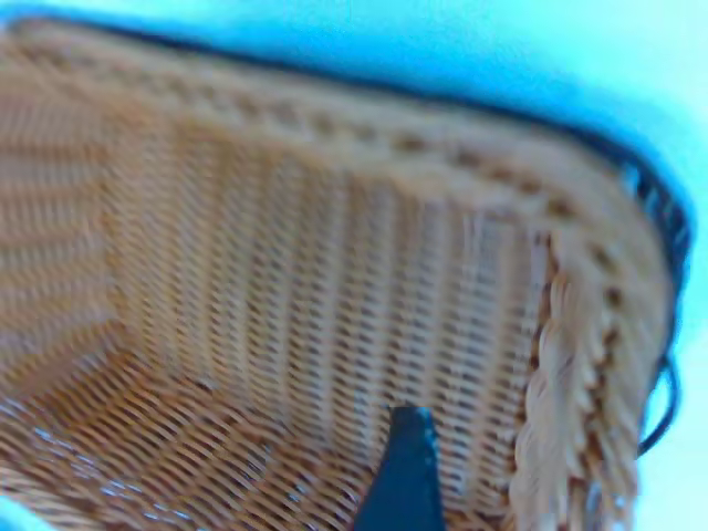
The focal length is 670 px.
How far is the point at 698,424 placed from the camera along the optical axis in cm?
29.3

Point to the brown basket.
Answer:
(277,332)

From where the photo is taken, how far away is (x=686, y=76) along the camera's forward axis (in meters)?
0.259

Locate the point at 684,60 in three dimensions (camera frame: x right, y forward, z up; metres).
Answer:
(0.128, 0.258, 0.080)

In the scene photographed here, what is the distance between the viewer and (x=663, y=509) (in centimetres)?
30.9

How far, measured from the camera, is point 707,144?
26.3 centimetres

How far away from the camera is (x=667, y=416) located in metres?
0.298

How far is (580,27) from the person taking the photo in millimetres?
269

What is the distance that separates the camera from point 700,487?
299mm

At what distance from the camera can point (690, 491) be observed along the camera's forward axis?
30.1cm
